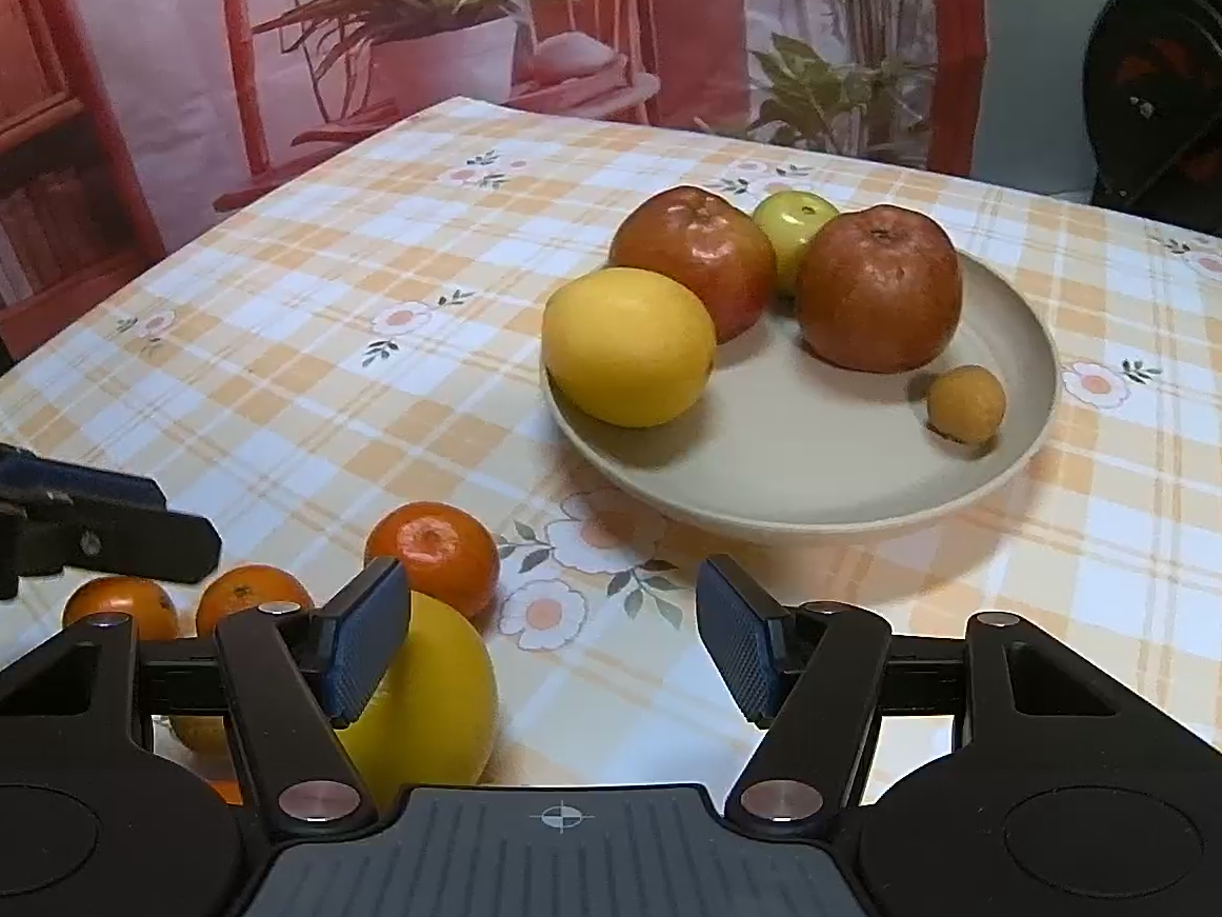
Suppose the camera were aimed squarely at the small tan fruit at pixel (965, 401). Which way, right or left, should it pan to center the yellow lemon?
left

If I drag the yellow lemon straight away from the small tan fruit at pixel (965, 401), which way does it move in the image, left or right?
left

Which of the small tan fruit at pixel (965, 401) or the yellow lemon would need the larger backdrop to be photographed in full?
the yellow lemon

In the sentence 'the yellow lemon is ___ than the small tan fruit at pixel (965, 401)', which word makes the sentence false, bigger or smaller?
smaller

